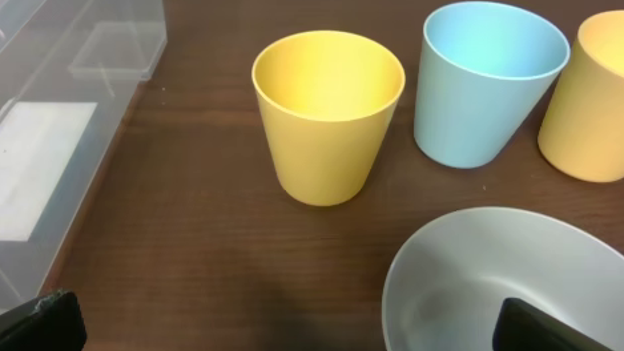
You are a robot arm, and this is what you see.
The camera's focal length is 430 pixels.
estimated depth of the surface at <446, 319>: 9 inches.
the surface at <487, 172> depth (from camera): 11 inches.
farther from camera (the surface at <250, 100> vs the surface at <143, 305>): The surface at <250, 100>.
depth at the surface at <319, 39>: 9 inches.
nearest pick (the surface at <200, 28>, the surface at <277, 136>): The surface at <277, 136>.
